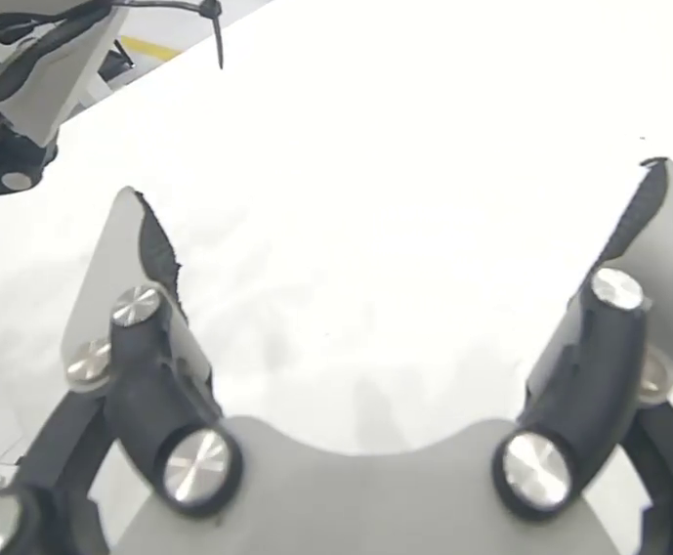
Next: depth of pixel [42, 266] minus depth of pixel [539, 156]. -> 11.9 cm
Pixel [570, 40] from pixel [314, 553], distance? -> 41.1 cm
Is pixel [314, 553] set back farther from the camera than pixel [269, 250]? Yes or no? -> no
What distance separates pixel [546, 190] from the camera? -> 26.4 cm
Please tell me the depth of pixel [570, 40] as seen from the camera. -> 32.3 cm
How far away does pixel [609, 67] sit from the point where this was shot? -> 29.3 cm
